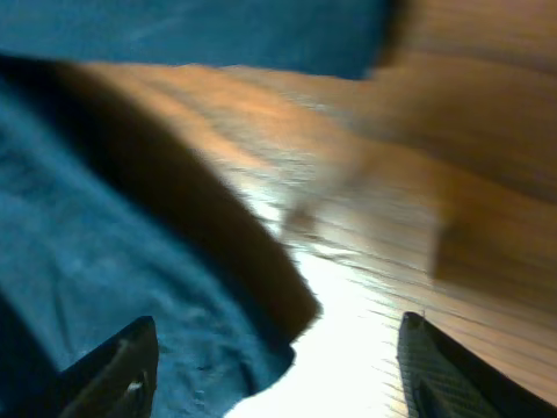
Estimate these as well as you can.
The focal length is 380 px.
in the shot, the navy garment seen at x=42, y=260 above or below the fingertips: above
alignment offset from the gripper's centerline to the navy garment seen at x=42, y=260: left 107 mm; down 22 mm
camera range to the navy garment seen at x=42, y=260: 171 mm
